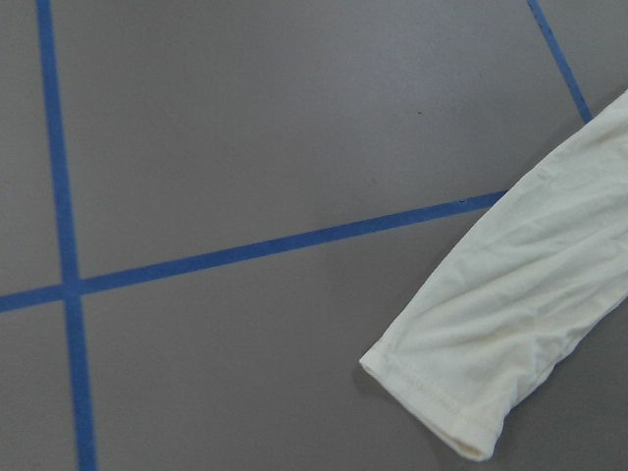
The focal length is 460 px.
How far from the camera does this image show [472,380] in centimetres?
29.2

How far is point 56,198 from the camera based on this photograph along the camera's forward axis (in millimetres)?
291

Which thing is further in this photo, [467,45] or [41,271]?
[467,45]

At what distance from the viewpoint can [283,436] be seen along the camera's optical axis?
269 millimetres

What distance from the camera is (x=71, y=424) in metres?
0.254

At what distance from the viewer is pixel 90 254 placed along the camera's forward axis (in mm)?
284

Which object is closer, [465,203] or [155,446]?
[155,446]

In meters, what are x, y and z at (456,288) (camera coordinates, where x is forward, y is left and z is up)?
(0.308, -0.096, -0.034)

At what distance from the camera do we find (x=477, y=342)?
300 millimetres

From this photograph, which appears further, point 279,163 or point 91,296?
point 279,163

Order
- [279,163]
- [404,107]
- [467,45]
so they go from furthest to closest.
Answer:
[467,45] > [404,107] > [279,163]

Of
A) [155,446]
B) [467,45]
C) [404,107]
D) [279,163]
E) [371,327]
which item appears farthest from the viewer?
[467,45]

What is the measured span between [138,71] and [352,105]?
6.19 inches

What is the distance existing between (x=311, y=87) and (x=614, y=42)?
0.936 ft

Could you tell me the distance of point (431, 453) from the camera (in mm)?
278

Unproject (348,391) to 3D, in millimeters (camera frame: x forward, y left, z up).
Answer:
(282, -21, -95)

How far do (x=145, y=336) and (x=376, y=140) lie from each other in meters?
0.208

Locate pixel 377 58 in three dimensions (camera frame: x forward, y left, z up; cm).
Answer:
(36.2, -5.0, 14.3)

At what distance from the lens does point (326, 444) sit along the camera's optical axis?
271 millimetres

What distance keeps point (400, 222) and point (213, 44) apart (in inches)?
7.61

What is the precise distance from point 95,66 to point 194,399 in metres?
0.240

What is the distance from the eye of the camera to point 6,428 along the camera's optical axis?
0.818 ft

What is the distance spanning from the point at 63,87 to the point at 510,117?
1.097ft
